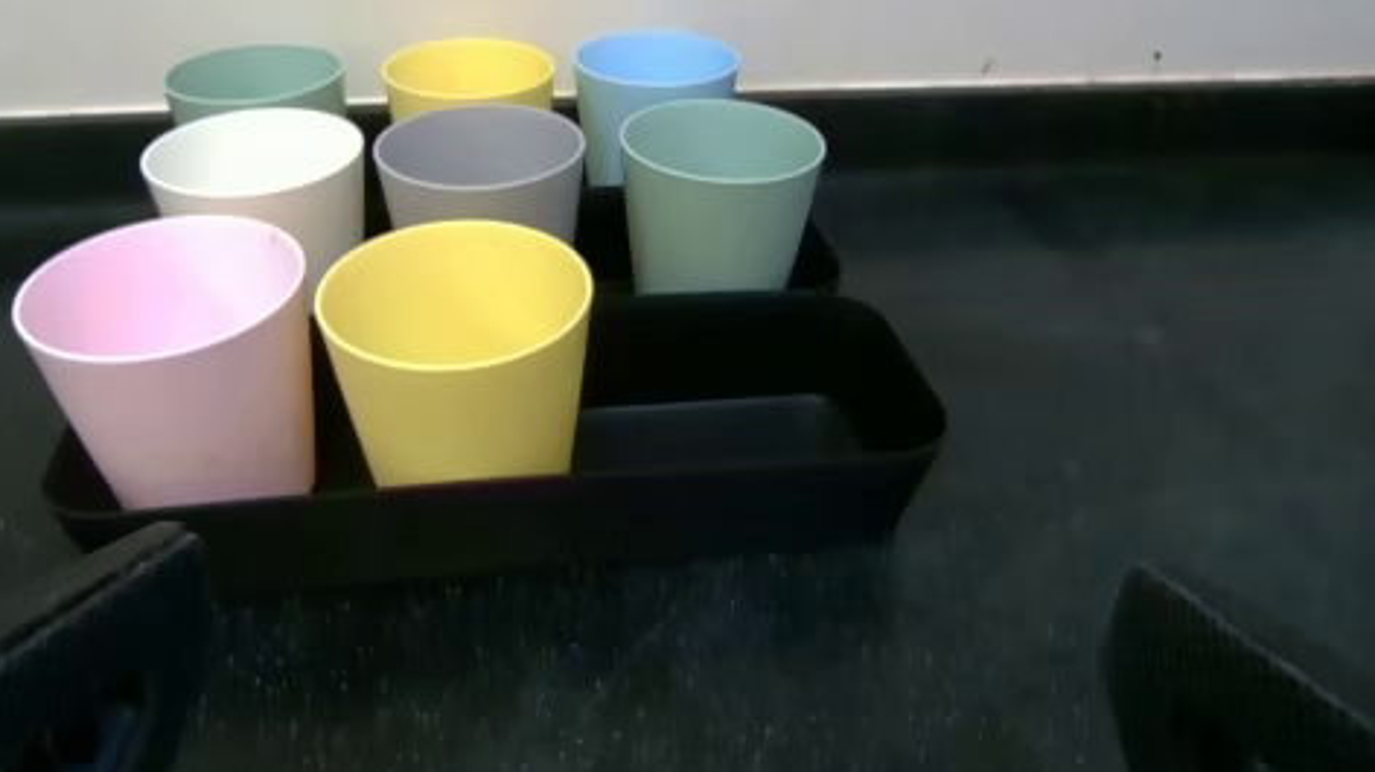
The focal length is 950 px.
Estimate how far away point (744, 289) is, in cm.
37.2
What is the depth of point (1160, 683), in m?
0.087
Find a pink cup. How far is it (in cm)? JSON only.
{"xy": [173, 356], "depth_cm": 23.6}
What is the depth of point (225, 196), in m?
0.315
